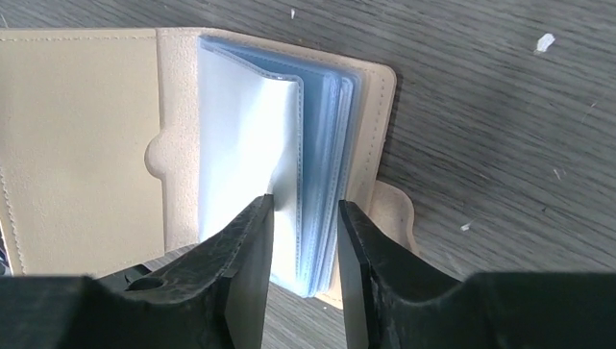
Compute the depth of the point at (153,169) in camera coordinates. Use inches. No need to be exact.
7 inches

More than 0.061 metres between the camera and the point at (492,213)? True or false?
True

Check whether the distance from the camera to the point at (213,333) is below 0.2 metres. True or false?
True

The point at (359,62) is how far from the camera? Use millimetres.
138 millimetres

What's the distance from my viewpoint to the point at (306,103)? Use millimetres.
140 millimetres

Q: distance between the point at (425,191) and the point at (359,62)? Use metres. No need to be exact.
0.05 metres

